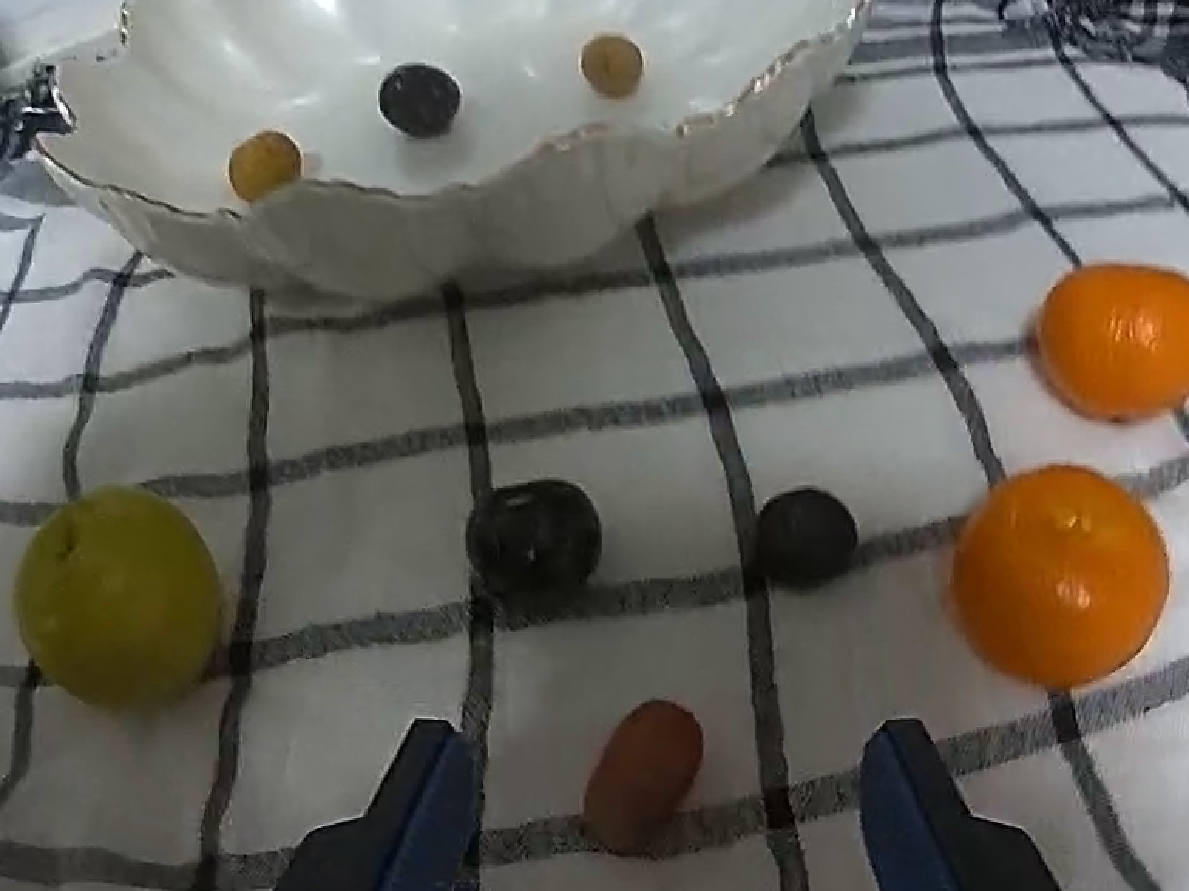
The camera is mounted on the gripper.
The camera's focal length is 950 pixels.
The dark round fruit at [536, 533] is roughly 2.8 cm across.
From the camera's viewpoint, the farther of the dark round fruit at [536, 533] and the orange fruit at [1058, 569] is the dark round fruit.
